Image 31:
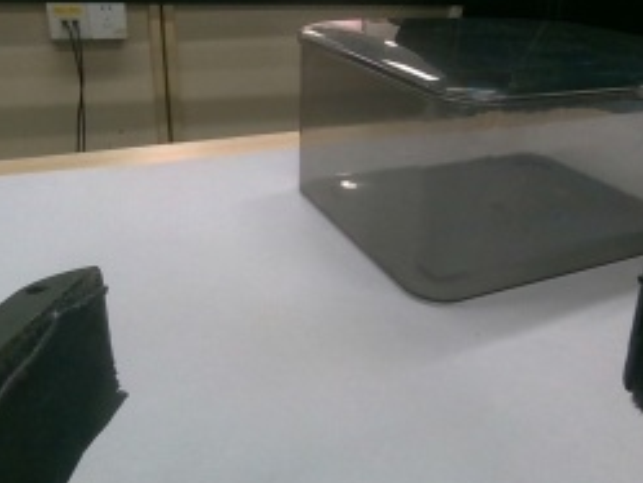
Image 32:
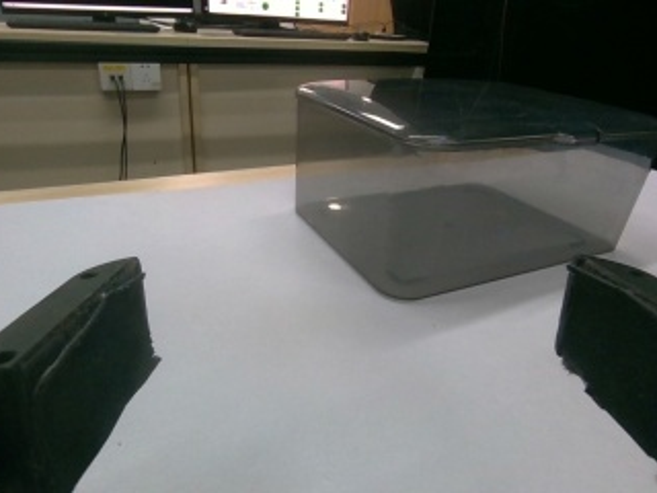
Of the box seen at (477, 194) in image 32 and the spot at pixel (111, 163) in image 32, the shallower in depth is the box seen at (477, 194) in image 32.
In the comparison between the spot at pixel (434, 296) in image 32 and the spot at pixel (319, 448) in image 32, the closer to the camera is the spot at pixel (319, 448) in image 32.
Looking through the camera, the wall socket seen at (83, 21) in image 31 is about 1.279 m away.
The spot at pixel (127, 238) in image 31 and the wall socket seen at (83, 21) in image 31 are 1.176 m apart.
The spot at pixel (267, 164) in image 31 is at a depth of 0.416 m.
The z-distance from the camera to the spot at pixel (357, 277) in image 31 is 0.286 m.
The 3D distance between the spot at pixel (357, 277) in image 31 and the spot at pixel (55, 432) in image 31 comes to 0.219 m.
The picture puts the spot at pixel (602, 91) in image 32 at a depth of 1.278 m.
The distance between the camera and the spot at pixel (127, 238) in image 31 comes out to 0.308 m.
